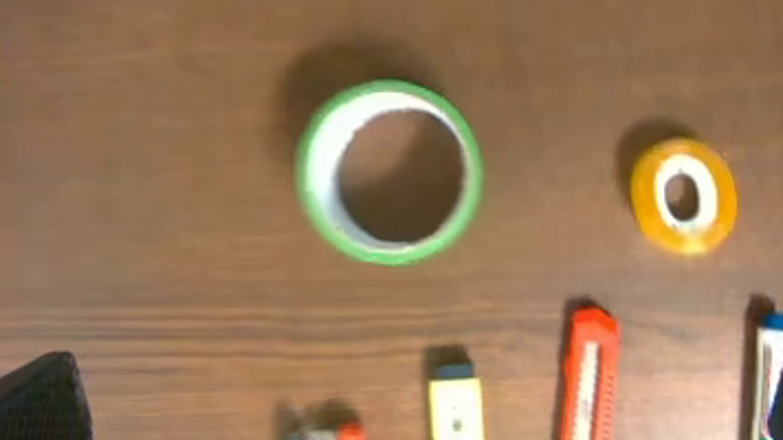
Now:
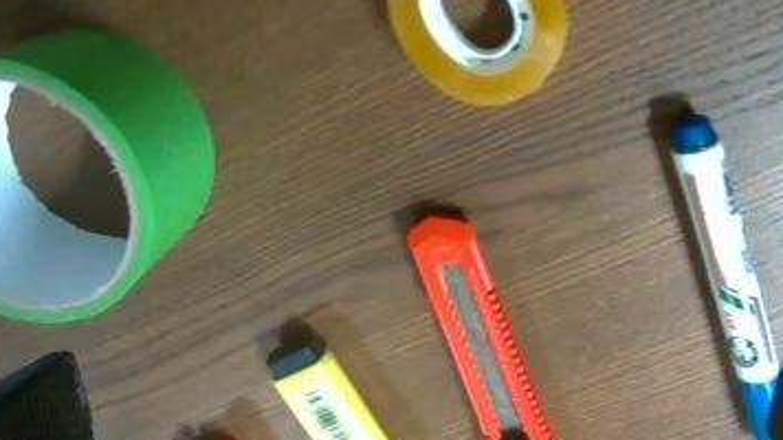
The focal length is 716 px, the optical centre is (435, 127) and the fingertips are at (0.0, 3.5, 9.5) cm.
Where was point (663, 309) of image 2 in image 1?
out of view
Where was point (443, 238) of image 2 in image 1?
[598, 325]
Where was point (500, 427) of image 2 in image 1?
out of view
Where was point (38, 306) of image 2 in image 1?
[354, 243]
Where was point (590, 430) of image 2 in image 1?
out of view
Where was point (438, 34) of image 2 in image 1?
[658, 196]
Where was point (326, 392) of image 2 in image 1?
[466, 407]
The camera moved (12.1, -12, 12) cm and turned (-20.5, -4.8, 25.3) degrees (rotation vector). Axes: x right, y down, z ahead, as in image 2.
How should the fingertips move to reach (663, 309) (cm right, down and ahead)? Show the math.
Match in image 1: out of view, so can't triangulate
Estimated depth: about 26.4 cm
Right of the camera = (x - centre x) * depth / focal length = (663 - 435) * 26.4 / 716 = 8.4 cm
Down from the camera = (y - centre y) * depth / focal length = (309 - 127) * 26.4 / 716 = 6.7 cm
Offset = (right, down, depth) - fingertips = (8.4, 6.7, 26.4) - (0.0, 3.5, 9.5) = (8.4, 3.2, 16.9) cm
Between the fingers? no
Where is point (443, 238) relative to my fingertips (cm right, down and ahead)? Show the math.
Match in image 1: (598, 325)
Lens distortion: small
With the camera's turn undone = (598, 325) rotated by (20.5, 4.8, -25.3) degrees = (672, -29)
Disparity in y = -29 - 238 = -267 px
Pixels from centre = -29 - 127 = -156 px
Depth = (focal length * move down - pixels from centre * move ahead) / disparity = (716 * (-12) - (-156) * 12) / (-267) = (-8592 - (-1872)) / (-267) = -6720 / (-267) = 25.2 cm
Right of the camera = (x - centre x) * depth / focal length = (443 - 435) * 25.2 / 716 = 0.3 cm
Down from the camera = (y - centre y) * depth / focal length = (238 - 127) * 25.2 / 716 = 3.9 cm
Offset = (right, down, depth) - fingertips = (0.3, 3.9, 25.2) - (0.0, 3.5, 9.5) = (0.3, 0.4, 15.7) cm
Between the fingers? no
